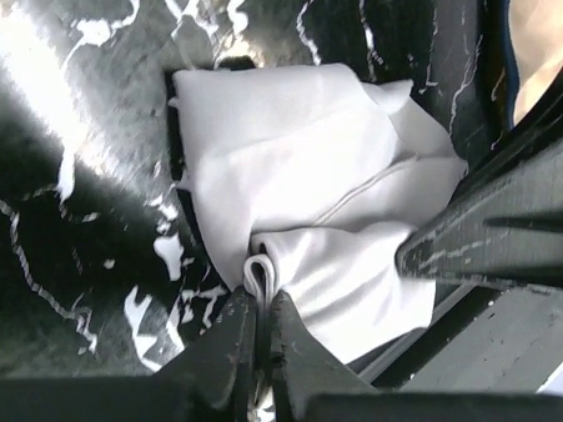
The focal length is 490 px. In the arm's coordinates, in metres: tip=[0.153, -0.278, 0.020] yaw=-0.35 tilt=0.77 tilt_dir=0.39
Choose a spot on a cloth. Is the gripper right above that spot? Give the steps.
Cloth: at (316, 166)
Going straight down, the gripper lands at: (246, 285)
Offset right in the image ≈ 0.020 m
Offset up in the image ≈ 0.038 m
Image right, in the arm's axes = (cos(yaw), sin(yaw)) = (cos(-0.35), sin(-0.35)) = (0.939, -0.343)
Image up, in the arm's axes = (-sin(yaw), cos(yaw)) = (0.343, 0.939)
Move = offset right × image right + offset up × image up = 0.020 × (0.939, -0.343) + 0.038 × (0.343, 0.939) = (0.032, 0.029) m
Target = tip + move = (0.153, -0.278) + (0.032, 0.029) = (0.185, -0.249) m
Length of the move = √(0.032² + 0.029²) = 0.043 m
Lined up (within 0.02 m)? 0.043 ≥ 0.02, so no
